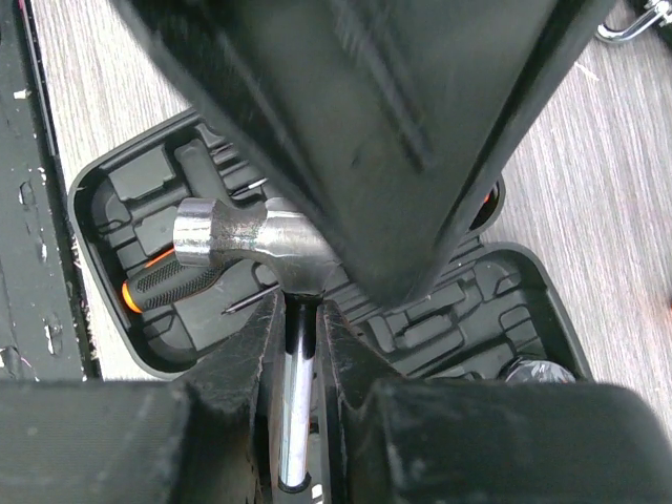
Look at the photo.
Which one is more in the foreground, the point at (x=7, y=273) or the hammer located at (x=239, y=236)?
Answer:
The hammer located at (x=239, y=236)
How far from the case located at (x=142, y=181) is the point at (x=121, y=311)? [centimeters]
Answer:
8.1 centimeters
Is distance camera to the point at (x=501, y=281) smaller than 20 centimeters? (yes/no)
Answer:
No
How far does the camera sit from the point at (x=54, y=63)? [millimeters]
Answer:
295 millimeters
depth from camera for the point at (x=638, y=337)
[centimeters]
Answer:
33.6 centimeters
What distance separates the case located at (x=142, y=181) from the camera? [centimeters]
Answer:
27.5 centimeters
